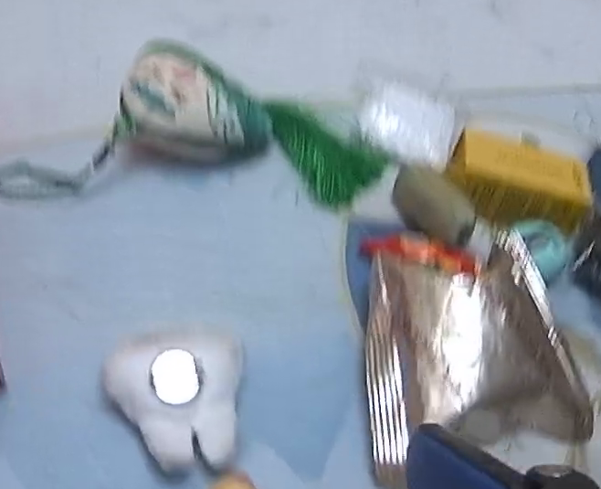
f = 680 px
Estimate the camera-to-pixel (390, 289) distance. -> 272 mm
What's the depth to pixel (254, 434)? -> 248 mm
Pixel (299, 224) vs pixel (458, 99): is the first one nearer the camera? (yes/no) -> yes
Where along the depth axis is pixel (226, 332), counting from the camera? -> 251 mm
